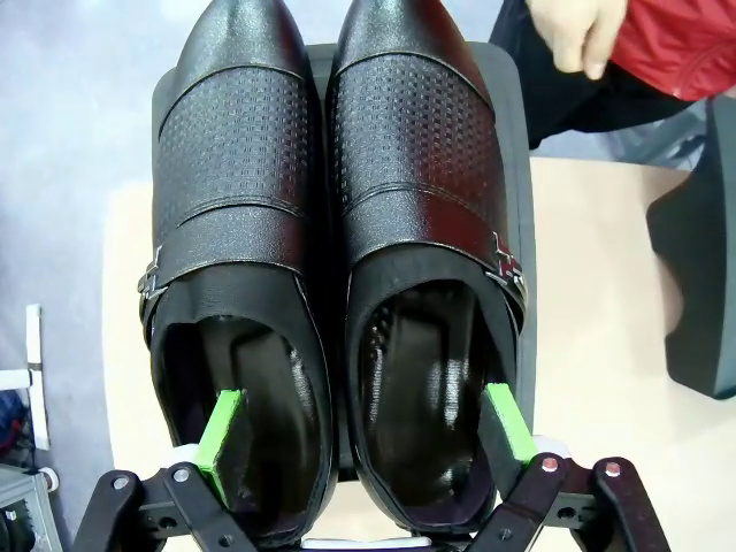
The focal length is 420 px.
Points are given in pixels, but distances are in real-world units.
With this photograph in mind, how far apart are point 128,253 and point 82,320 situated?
116.8 centimetres

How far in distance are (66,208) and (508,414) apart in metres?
1.619

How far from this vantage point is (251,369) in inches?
5.24

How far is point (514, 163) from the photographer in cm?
21.6

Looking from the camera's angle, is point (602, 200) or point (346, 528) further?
point (602, 200)

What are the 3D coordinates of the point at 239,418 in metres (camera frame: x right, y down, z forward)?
(-0.040, 0.043, 0.123)

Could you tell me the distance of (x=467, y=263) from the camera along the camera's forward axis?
0.400 ft

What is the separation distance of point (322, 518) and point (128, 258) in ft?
0.846

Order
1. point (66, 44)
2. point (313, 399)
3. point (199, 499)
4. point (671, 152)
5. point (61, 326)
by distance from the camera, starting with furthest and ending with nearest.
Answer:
point (66, 44) > point (61, 326) > point (671, 152) > point (313, 399) > point (199, 499)

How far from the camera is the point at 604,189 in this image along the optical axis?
1.095ft

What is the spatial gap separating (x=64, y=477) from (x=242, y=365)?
1.557 metres

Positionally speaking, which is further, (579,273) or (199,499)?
(579,273)

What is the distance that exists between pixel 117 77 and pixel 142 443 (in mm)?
1599

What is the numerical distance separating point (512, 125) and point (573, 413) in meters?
0.230

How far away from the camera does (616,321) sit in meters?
0.315

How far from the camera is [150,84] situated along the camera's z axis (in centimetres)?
129.4

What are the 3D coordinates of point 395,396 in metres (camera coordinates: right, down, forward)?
(0.009, 0.037, 0.134)

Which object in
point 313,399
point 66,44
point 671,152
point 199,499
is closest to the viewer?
point 199,499

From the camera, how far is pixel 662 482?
0.294m

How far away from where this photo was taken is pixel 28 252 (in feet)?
3.916

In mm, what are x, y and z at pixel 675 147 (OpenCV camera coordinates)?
(954, -417, 992)

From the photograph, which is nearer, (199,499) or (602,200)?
(199,499)

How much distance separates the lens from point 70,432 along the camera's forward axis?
1115 mm
